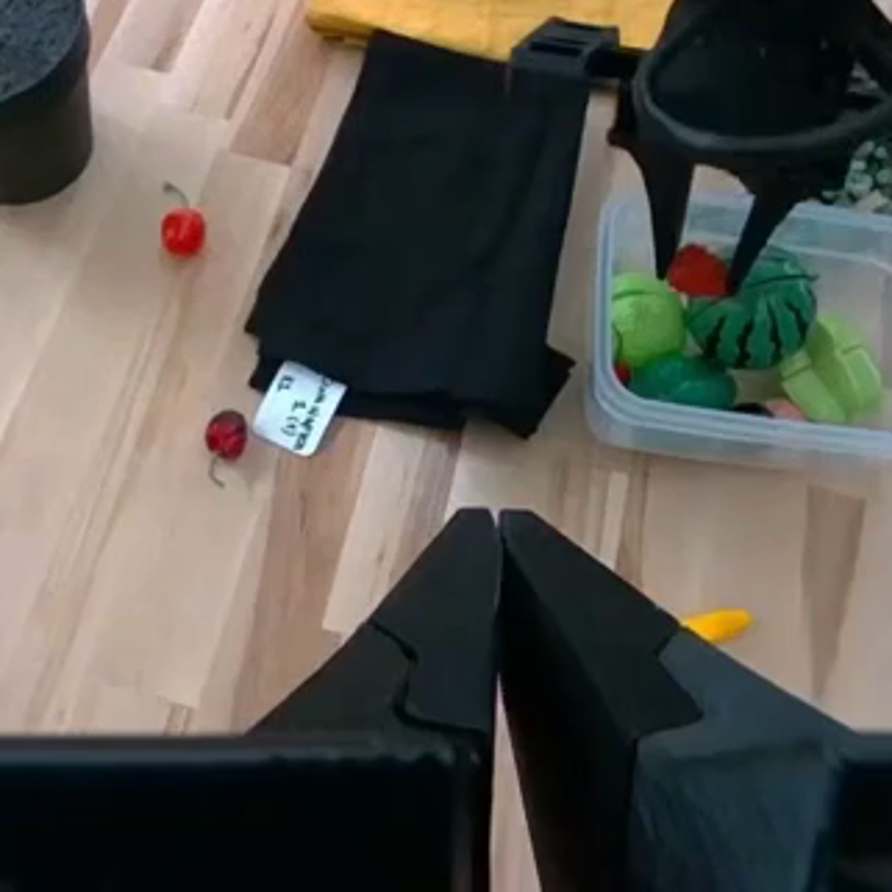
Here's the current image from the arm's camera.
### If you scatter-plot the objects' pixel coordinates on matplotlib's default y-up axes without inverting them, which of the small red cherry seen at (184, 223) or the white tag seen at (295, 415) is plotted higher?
the white tag

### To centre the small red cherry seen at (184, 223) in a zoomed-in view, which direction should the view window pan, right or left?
left

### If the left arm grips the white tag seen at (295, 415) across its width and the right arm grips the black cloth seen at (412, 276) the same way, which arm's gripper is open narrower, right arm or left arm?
left arm

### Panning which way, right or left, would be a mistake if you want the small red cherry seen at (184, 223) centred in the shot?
right

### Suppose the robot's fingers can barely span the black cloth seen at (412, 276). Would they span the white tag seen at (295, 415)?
yes

